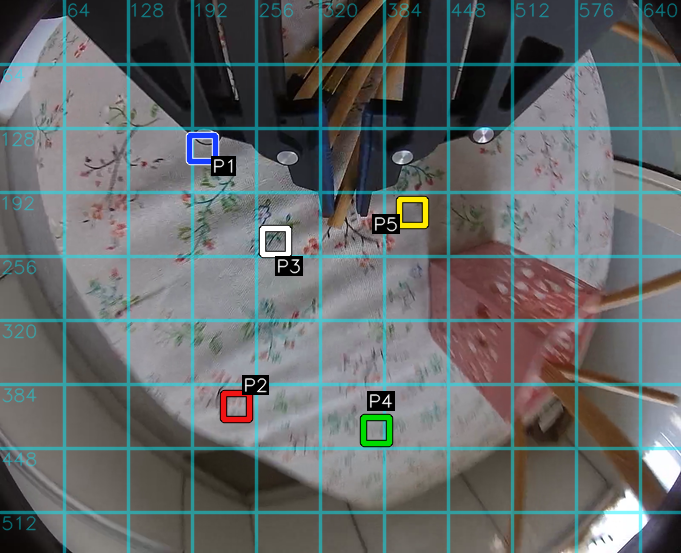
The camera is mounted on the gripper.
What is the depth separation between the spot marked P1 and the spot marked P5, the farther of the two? ~4.7 centimetres
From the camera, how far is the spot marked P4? ~23.3 centimetres
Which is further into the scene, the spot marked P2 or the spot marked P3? The spot marked P2
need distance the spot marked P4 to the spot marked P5 ~21.5 centimetres
